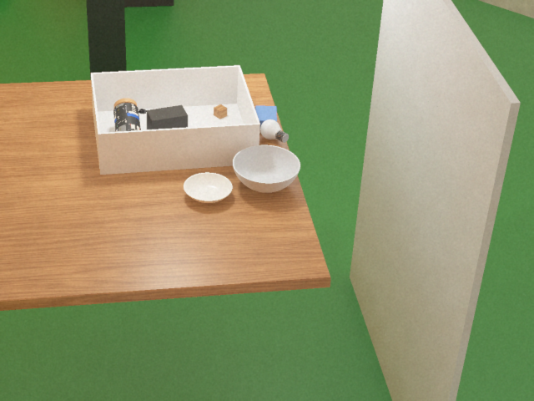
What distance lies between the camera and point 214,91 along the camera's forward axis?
9.672 ft

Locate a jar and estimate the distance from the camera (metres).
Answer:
(126, 115), 2.760 metres

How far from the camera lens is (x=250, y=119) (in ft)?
9.14

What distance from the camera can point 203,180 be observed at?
2661mm

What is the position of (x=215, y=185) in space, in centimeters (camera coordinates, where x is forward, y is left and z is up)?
(265.7, 12.7, 3.6)

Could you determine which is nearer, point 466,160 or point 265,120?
point 466,160

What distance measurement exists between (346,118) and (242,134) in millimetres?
1870

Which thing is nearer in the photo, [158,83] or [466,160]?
[466,160]

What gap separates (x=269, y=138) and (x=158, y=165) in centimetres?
31.8

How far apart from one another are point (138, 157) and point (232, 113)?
37.4 centimetres

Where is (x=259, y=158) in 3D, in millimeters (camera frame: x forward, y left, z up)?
(2723, 18, 106)

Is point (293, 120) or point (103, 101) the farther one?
point (293, 120)

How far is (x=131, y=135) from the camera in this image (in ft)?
8.64

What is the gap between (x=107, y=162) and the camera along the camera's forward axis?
266.5cm

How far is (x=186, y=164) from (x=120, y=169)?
6.50 inches

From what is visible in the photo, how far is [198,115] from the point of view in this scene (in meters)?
2.92

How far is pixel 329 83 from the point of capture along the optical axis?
4743 mm

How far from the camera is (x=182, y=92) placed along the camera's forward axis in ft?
9.62
